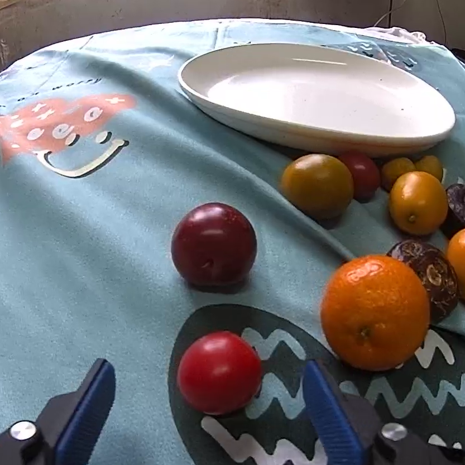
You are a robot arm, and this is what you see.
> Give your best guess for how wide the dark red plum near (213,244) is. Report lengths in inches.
Approximately 1.5 in.
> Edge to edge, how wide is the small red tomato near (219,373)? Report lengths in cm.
That'd be about 3.1 cm.
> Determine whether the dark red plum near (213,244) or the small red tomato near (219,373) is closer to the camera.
The small red tomato is the nearer one.
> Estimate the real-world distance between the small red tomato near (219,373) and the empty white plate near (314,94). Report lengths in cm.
Best guess: 29.6 cm.
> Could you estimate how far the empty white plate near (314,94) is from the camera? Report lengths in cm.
Maybe 29.4 cm.
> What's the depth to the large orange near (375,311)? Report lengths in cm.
It's roughly 11.2 cm from the lens.
